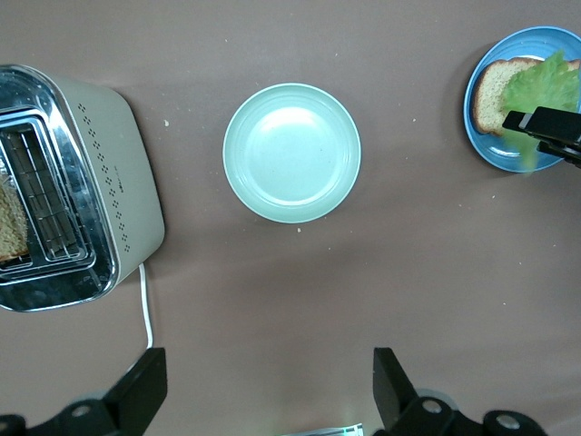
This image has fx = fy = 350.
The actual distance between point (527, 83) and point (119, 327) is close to 72.2 cm.
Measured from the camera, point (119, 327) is 58.8 cm away.
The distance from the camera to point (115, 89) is 49.8 cm.
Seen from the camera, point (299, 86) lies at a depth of 48.4 cm.
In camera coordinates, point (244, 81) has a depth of 50.2 cm.
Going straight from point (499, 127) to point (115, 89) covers 55.4 cm.
